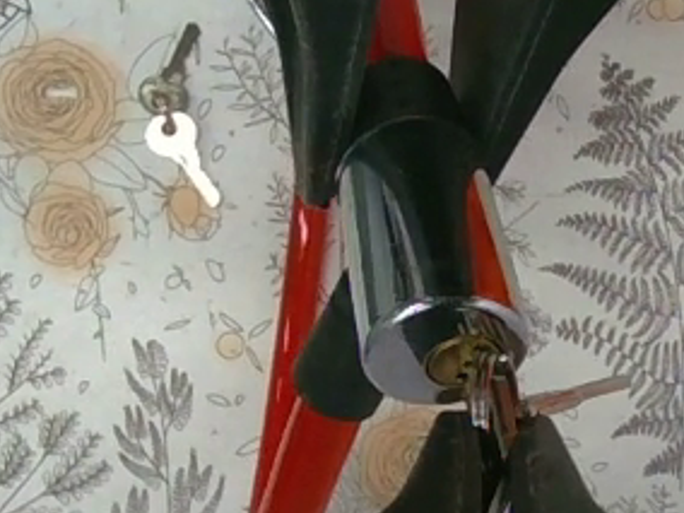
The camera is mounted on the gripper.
Along the viewing direction, how far away is the spot at pixel (196,285), in millimetres? Reply in plain English.
It's 362 mm away.
What distance is the spot at pixel (519,461) from the camera at, in millimetres? Reply in plain English.
Depth: 120 mm.
What's the depth to the spot at pixel (391,384), in millimetres? Reply in plain English.
It's about 155 mm away.
Check whether the distance from the camera to the spot at pixel (627,497) exceeds 700 mm.
no
Estimate the camera's range to the spot at pixel (138,114). In millimetres, please. Reply in plain English.
Approximately 364 mm.
